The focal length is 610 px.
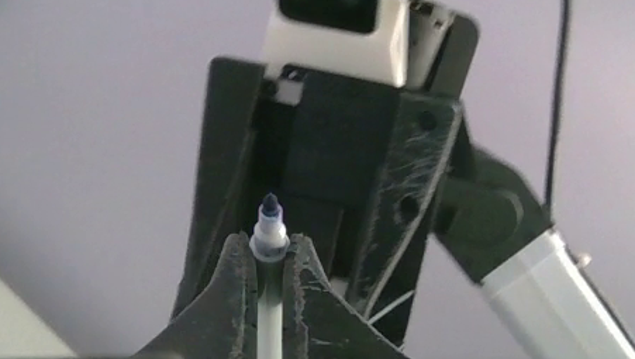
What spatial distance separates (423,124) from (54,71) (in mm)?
661

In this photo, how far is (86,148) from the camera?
2.510 ft

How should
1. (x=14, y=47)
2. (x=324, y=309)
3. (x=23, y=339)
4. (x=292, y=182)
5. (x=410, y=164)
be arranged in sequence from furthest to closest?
(x=14, y=47), (x=23, y=339), (x=292, y=182), (x=410, y=164), (x=324, y=309)

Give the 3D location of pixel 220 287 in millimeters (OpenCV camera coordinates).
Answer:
(-18, 19, 108)

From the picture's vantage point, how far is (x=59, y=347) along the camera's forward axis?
0.721 metres

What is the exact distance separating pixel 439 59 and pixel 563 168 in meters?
0.481

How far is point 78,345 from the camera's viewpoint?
2.602 feet

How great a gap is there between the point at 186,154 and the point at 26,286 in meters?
0.285

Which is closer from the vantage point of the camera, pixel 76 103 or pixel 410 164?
pixel 410 164

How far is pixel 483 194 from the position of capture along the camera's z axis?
315 millimetres

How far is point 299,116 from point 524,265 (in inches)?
7.07

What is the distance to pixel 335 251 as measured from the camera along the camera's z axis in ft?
0.790

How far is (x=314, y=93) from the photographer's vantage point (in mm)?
232

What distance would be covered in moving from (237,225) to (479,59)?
1.852 ft

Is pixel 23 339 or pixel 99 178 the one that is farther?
pixel 99 178

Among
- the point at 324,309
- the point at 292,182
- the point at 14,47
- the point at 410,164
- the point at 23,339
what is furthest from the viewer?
the point at 14,47

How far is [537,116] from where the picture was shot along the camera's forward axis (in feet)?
2.381

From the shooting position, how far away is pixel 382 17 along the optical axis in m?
0.239

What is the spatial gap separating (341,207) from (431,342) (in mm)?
584

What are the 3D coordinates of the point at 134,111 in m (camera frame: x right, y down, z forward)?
(-0.234, -0.086, 0.758)

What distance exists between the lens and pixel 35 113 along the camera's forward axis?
2.489ft

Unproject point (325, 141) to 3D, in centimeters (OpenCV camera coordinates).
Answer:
(0.3, -1.5, 23.4)

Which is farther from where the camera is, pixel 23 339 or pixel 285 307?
pixel 23 339
